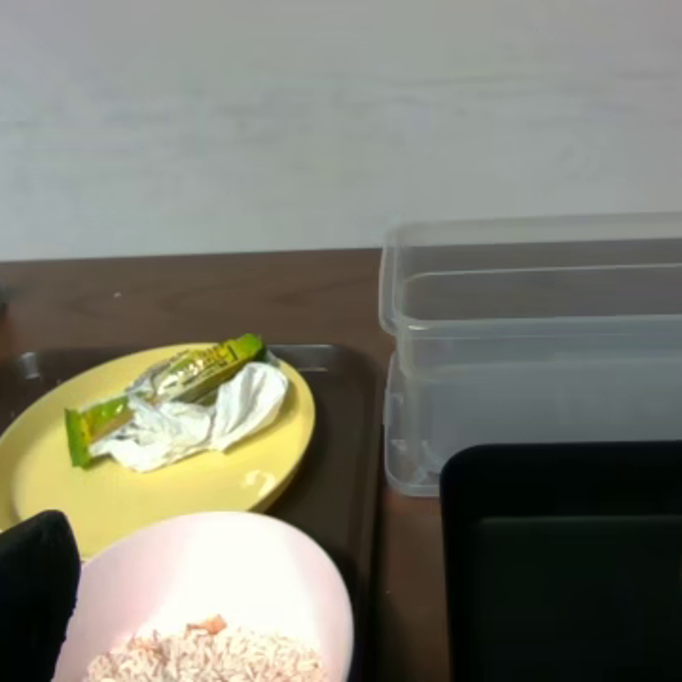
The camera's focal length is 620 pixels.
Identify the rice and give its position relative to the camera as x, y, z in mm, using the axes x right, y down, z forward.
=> (-63, 128, 248)
